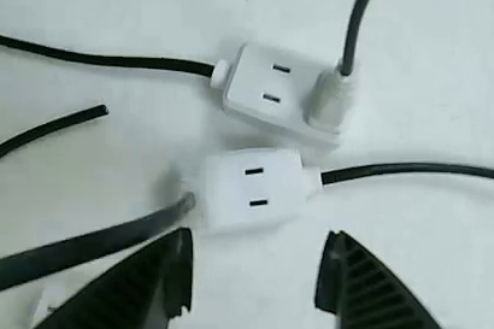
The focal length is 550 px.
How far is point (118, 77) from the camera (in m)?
0.23
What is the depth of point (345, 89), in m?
0.18
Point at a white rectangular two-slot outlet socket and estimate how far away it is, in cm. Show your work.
Location: (253, 189)
Opposite edges: (199, 195), (321, 178)
Apparent size = sqrt((321 - 199)^2 + (195 - 178)^2) = 123 px
Actual size ≈ 4.9 cm
Depth = focal length * actual size / apparent size = 550 * 4.9 / 123 = 21.9 cm
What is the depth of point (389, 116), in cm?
22.0
